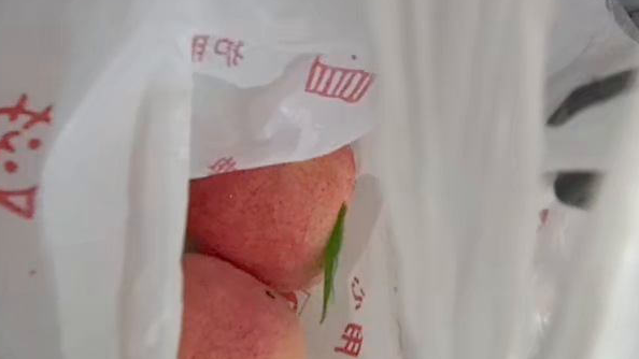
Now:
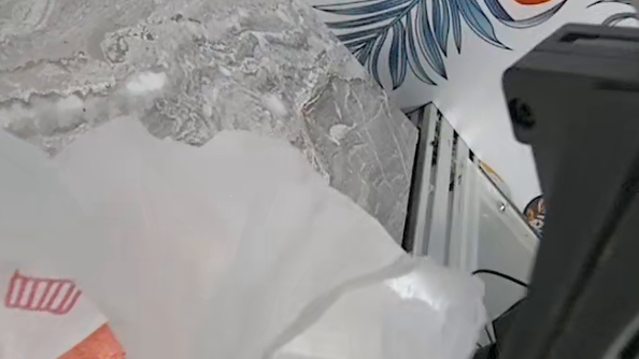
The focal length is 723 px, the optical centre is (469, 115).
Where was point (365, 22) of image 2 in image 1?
out of view
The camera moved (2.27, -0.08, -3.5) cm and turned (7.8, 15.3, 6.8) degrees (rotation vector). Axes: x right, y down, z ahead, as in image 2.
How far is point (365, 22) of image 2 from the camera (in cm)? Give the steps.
Same point in image 1: out of view, so can't triangulate
Estimated depth ≈ 70.4 cm
